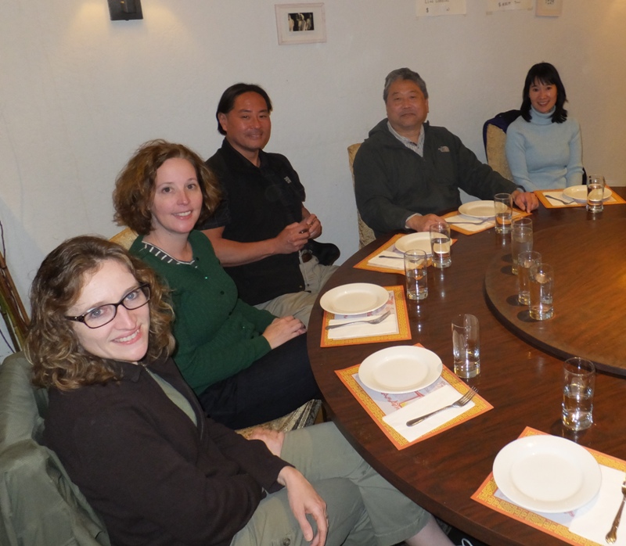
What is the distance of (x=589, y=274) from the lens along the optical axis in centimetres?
166

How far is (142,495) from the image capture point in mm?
1065

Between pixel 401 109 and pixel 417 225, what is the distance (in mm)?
796

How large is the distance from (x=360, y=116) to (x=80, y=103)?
1.61 meters

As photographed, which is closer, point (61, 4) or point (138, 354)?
point (138, 354)

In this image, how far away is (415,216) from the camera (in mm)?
2254

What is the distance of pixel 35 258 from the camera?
277cm

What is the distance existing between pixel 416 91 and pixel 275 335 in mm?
1526

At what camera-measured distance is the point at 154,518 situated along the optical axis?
1088 mm

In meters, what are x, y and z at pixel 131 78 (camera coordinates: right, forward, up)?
(-0.92, 2.75, 0.99)

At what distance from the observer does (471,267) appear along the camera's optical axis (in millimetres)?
1824

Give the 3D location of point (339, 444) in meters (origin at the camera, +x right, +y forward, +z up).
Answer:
(0.07, 1.49, -0.47)

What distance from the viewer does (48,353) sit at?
43.8 inches

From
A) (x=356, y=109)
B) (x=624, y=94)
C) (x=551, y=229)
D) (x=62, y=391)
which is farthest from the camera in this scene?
(x=624, y=94)

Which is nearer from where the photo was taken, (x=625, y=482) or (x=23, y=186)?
(x=625, y=482)

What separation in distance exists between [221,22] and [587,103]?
2882 mm

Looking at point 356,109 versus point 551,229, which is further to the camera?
point 356,109

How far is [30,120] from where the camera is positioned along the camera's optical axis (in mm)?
2596

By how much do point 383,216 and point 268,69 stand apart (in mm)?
1192

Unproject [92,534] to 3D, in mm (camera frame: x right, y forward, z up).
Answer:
(-433, 1065, -514)

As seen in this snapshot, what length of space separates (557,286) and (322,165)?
2.02 m

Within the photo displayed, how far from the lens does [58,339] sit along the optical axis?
3.67 ft

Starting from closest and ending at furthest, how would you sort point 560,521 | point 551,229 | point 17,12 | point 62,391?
1. point 560,521
2. point 62,391
3. point 551,229
4. point 17,12
